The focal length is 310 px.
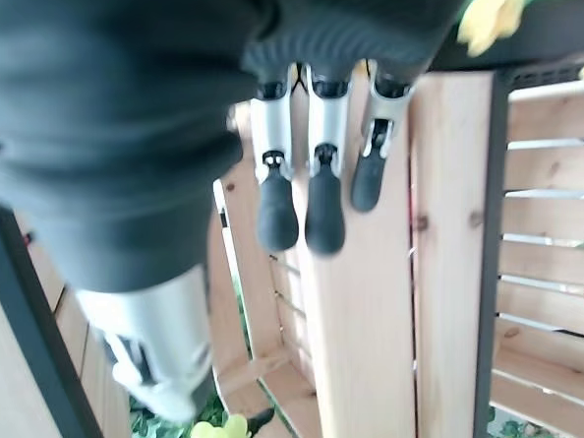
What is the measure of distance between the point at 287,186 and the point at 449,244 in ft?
0.33

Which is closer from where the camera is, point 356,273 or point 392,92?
point 392,92

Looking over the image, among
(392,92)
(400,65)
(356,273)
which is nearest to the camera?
(400,65)

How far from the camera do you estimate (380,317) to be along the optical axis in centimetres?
16.2

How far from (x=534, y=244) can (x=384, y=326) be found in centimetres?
42.8

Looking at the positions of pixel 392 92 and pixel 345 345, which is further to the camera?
pixel 345 345

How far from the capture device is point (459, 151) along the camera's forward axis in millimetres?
157

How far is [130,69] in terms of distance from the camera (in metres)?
0.04

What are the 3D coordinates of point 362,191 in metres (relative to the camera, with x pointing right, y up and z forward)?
(0.030, 0.012, 0.133)

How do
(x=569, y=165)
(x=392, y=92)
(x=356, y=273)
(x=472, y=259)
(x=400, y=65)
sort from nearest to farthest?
(x=400, y=65) → (x=392, y=92) → (x=356, y=273) → (x=472, y=259) → (x=569, y=165)

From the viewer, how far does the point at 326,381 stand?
0.16 m

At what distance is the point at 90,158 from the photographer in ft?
0.15

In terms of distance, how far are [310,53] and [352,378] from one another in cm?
15.6

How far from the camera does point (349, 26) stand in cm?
6.3

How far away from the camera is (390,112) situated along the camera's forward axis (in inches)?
4.64

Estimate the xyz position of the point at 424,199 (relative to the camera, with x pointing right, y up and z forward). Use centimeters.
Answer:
(6.5, 0.9, 15.4)

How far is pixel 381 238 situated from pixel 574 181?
1.388 feet

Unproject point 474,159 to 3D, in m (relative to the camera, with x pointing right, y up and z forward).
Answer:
(0.093, 0.030, 0.162)

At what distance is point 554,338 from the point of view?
1.550 feet

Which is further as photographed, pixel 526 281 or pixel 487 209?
pixel 526 281

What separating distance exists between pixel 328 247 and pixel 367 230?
0.03m

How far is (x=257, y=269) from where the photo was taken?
1.491 feet

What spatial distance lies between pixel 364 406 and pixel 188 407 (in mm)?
133
